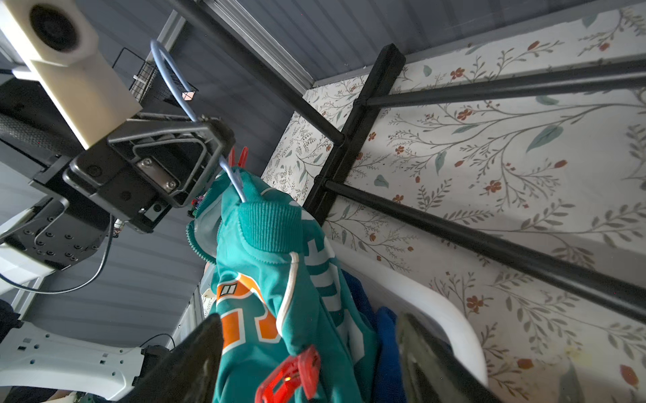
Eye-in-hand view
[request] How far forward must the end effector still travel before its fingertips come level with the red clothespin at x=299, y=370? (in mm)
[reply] 10 mm
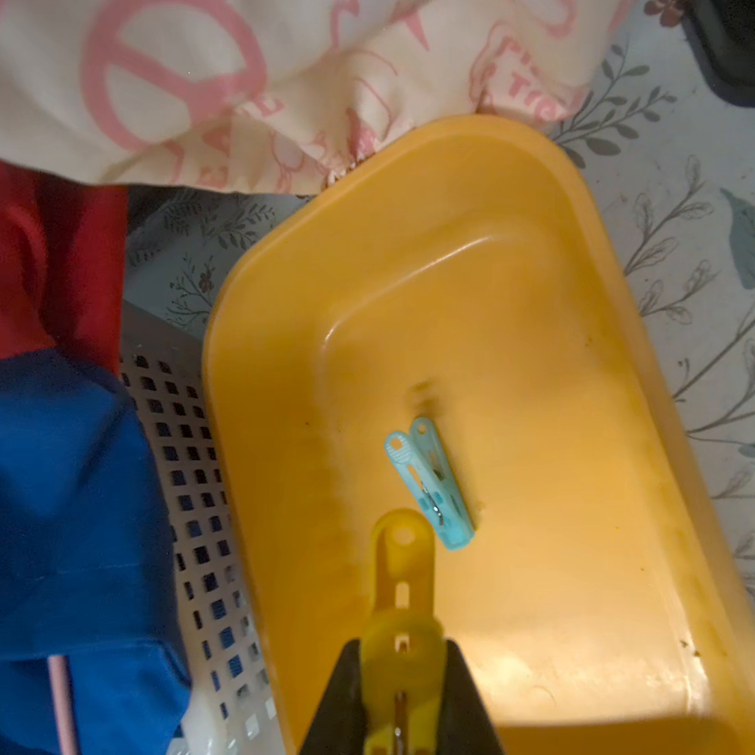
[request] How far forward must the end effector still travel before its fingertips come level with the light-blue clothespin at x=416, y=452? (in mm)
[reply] 104 mm
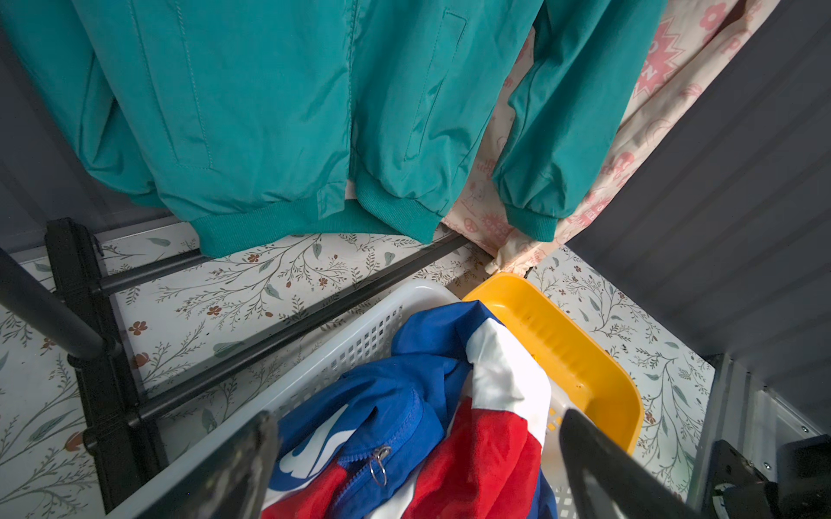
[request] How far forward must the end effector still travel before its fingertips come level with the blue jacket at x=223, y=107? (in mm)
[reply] 162 mm
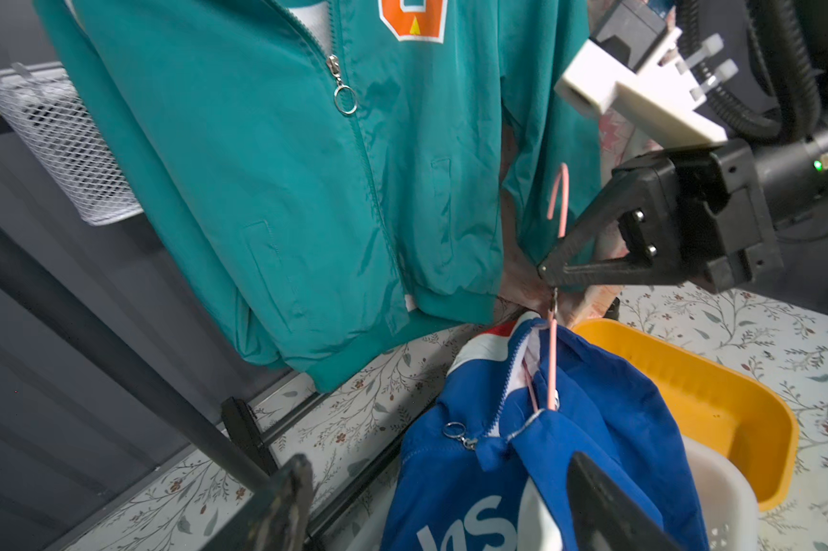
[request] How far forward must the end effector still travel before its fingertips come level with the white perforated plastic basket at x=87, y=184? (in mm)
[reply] 220 mm
